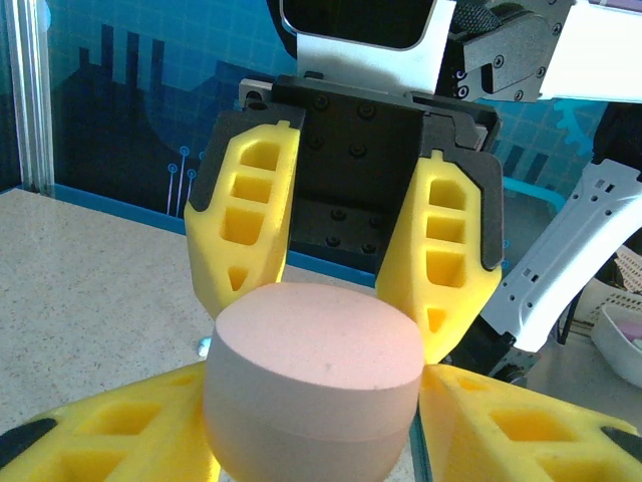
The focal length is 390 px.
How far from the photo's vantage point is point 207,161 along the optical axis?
109mm

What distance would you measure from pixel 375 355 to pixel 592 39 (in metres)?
0.27

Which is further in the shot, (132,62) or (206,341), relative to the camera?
(132,62)

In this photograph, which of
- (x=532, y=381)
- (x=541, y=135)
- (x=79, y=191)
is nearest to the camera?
(x=532, y=381)

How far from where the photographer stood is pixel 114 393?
0.07 metres

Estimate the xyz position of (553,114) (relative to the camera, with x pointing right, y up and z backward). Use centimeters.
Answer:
(37.0, 19.9, -61.6)

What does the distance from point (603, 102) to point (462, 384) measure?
709 millimetres

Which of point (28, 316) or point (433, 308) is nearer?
point (433, 308)

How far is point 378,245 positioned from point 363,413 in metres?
0.11

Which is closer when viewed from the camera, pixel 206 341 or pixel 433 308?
pixel 433 308

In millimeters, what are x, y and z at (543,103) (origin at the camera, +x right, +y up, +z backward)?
(351, 215, -610)

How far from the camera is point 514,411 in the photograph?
0.07 meters

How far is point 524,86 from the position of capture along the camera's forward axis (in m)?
0.21

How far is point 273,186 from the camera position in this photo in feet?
0.35

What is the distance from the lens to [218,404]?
6.1 cm

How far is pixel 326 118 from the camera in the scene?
0.13 meters

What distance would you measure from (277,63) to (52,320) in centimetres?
48.0

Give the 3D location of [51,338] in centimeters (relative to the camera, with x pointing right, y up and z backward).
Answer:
(-30.3, -11.1, -43.4)

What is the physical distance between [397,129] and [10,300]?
53.2cm

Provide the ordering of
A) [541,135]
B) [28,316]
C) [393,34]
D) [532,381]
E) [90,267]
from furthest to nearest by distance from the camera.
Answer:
[541,135] → [532,381] → [90,267] → [28,316] → [393,34]

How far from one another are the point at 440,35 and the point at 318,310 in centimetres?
10.5

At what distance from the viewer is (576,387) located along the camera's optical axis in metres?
0.61

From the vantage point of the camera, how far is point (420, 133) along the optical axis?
12.4 cm
